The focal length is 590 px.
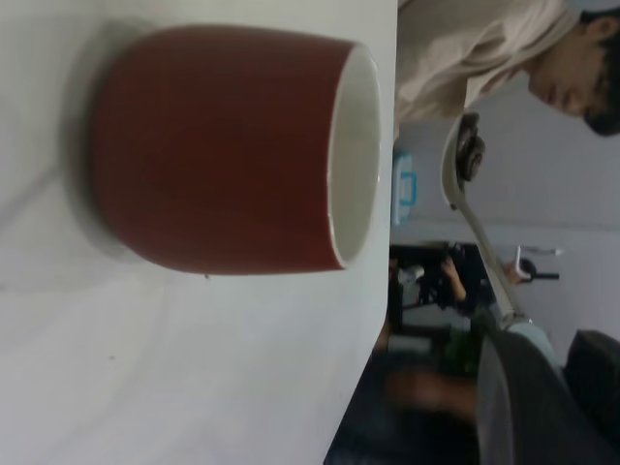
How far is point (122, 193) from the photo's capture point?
19.3 centimetres

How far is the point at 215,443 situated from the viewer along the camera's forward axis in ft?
1.079

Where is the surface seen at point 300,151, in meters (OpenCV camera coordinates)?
(-0.005, -0.026, 0.175)

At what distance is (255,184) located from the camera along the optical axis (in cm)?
18.0

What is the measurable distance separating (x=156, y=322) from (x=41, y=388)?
0.067m

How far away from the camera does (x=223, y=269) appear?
21.3cm

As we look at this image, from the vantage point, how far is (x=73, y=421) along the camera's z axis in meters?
0.215

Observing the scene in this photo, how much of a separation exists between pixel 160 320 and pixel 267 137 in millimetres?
122

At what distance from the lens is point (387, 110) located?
716 mm

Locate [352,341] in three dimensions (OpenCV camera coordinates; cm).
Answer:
(3.7, 10.7, 62.2)

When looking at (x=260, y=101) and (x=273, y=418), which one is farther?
(x=273, y=418)

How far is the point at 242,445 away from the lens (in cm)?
36.6

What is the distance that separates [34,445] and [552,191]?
4.504 feet

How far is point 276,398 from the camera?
16.40 inches

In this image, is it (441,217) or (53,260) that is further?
(441,217)

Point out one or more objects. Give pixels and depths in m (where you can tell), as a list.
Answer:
- loaded spoon [466,170]
- red cup [223,160]: 0.180 m
- person [542,69]

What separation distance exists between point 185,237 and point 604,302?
4.929ft

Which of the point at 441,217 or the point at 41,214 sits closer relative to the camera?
the point at 41,214
